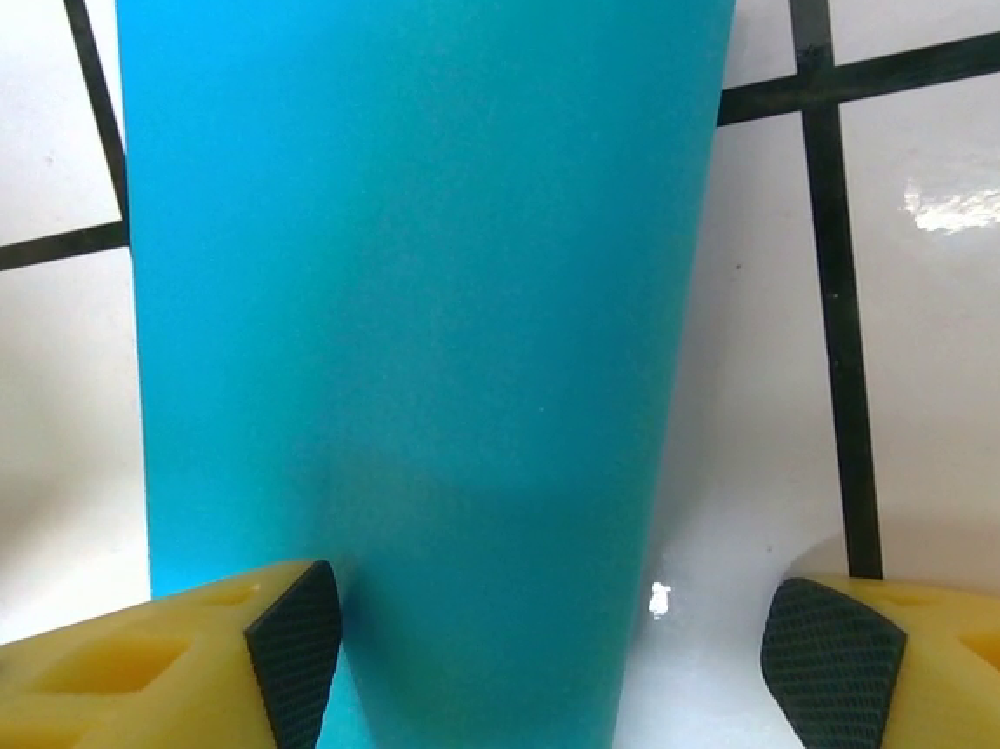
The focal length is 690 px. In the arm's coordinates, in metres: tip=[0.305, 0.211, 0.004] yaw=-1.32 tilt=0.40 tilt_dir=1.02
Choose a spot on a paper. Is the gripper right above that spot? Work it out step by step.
Paper: pixel (418, 263)
Spot straight below the gripper: (571, 592)
Offset right in the image ≈ -0.016 m
Offset up in the image ≈ 0.045 m
Image right, in the arm's axes = (cos(yaw), sin(yaw)) = (cos(-1.32), sin(-1.32)) = (0.248, -0.969)
Image up, in the arm's axes = (-sin(yaw), cos(yaw)) = (0.969, 0.248)
Move = offset right * image right + offset up * image up = -0.016 * (0.248, -0.969) + 0.045 * (0.969, 0.248) = (0.040, 0.027) m
Goal = tip + move = (0.305, 0.211) + (0.040, 0.027) = (0.345, 0.238) m
Length of the move = sqrt(0.040^2 + 0.027^2) = 0.048 m
Lined up (within 0.02 m)? 0.048 >= 0.02, so no
